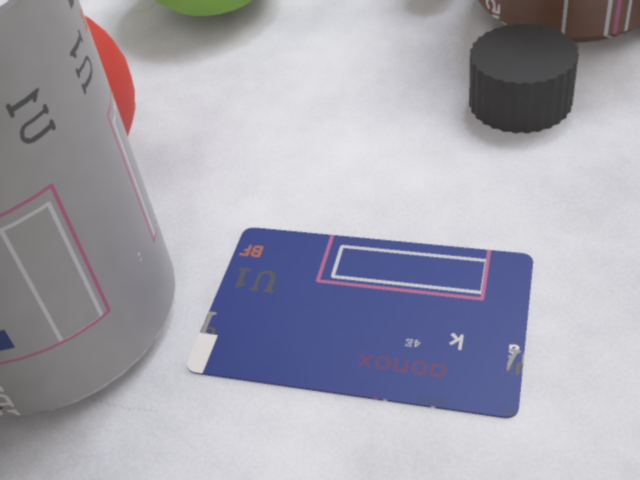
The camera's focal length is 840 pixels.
Query: Estimate depth: the card at (x=371, y=320).
Result: 22.5 cm.
Query: Camera distance of the spot at pixel (x=355, y=155)?
Result: 27.5 cm.
Query: Please report the distance between the lens and the cap at (x=522, y=77).
Result: 26.1 cm.
